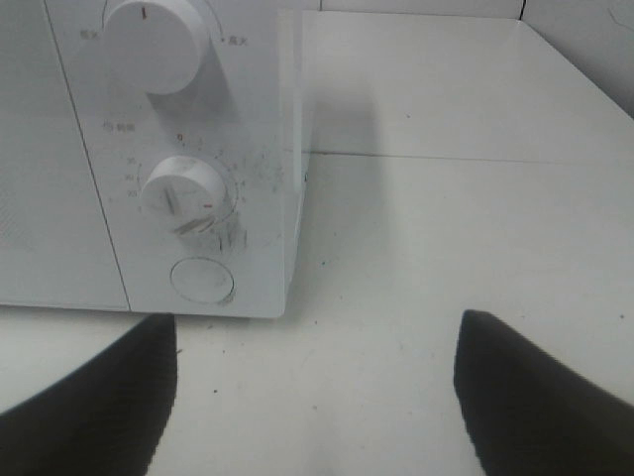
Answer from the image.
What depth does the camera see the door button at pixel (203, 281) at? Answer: 28.1 cm
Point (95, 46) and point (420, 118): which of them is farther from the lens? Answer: point (420, 118)
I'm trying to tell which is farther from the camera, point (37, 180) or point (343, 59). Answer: point (343, 59)
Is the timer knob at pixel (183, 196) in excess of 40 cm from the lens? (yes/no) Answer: no
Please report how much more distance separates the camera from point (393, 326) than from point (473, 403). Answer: 20.4 cm
